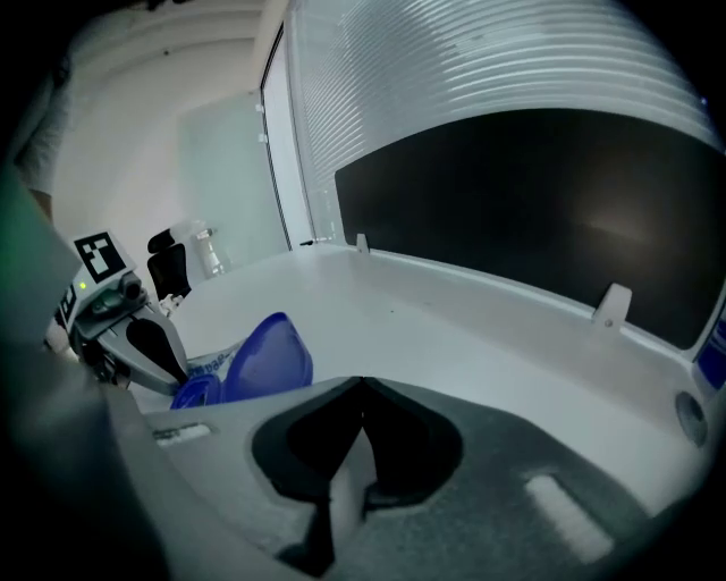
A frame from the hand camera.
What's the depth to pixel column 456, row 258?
Looks like 261 mm.
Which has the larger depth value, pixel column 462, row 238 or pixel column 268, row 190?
pixel column 268, row 190
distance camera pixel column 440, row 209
It's about 249 mm away.
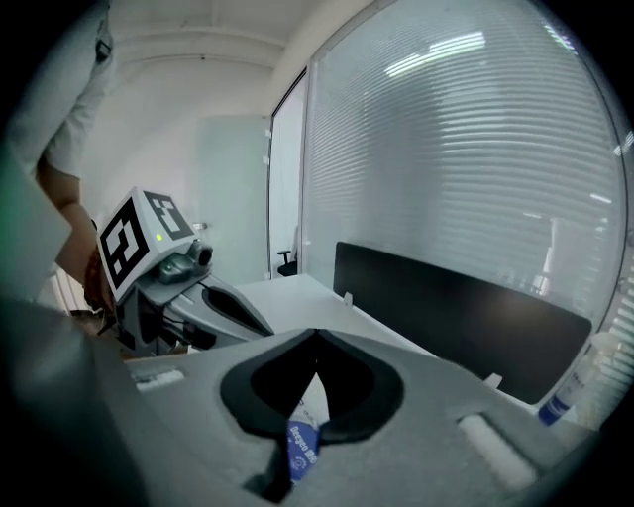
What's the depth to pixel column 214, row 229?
Looks like 1378 mm.
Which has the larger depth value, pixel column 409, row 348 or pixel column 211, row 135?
pixel column 211, row 135
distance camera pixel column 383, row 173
It's about 428 mm away.
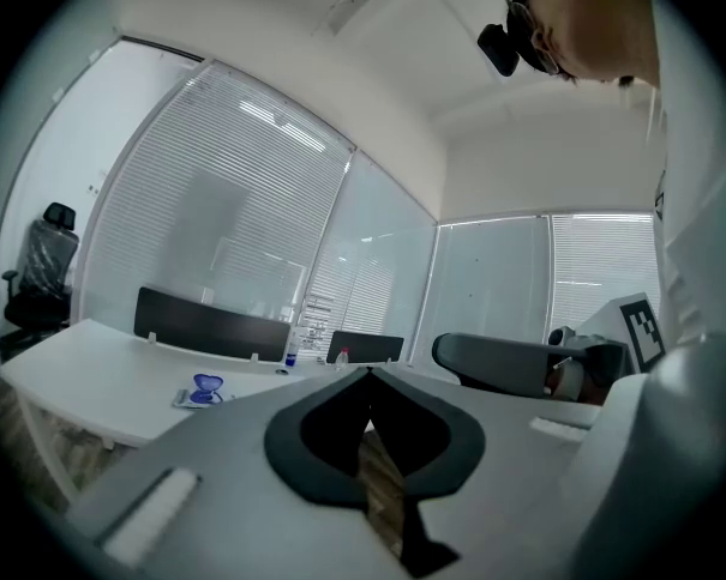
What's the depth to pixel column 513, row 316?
Looks like 1185 mm.
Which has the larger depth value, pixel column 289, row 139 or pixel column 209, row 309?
pixel column 289, row 139
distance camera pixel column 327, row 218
It's about 1086 mm away.
